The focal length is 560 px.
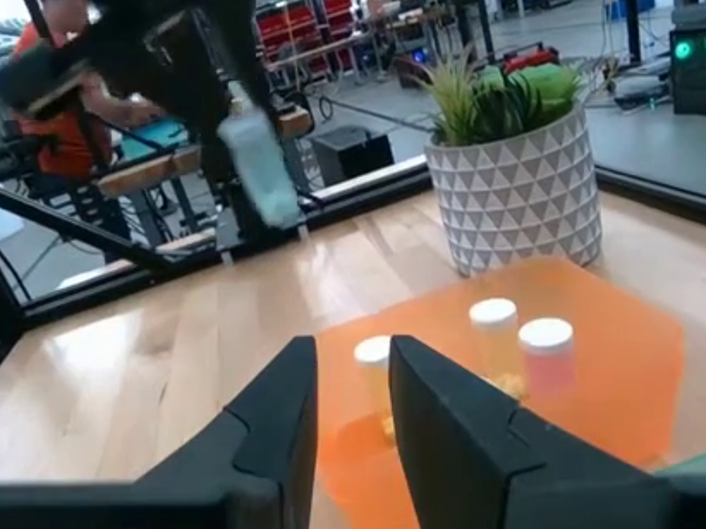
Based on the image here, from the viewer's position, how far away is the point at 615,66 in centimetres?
380.2

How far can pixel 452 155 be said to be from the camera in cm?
45.8

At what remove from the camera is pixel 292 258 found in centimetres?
68.8

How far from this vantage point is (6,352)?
67.8 centimetres

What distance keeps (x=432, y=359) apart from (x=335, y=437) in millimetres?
293

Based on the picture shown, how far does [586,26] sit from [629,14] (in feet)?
1.71

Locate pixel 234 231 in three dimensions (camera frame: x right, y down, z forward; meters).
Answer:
(-0.166, -0.047, 0.771)

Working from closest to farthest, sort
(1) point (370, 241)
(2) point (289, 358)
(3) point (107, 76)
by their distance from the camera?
(2) point (289, 358) → (3) point (107, 76) → (1) point (370, 241)

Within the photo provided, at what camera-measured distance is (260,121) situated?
29.1 centimetres

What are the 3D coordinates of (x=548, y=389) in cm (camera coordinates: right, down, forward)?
(10.4, 6.7, 30.8)

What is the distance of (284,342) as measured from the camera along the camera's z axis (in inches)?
19.87

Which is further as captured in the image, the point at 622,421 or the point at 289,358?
the point at 622,421

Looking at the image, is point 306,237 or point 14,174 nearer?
point 306,237

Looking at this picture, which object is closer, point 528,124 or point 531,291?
point 531,291

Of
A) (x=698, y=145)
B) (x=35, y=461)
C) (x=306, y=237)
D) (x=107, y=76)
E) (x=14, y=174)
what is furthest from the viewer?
(x=698, y=145)

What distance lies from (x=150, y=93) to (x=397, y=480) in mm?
219

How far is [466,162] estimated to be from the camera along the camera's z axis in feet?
1.48

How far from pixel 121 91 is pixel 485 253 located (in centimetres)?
31.9

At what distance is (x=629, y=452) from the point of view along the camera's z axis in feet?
0.95

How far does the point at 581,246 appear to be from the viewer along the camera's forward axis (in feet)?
1.55

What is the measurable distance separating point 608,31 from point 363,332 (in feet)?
15.14

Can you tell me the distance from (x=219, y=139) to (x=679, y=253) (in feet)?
1.22

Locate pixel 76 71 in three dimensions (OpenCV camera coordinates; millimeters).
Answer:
(-135, -94, 262)
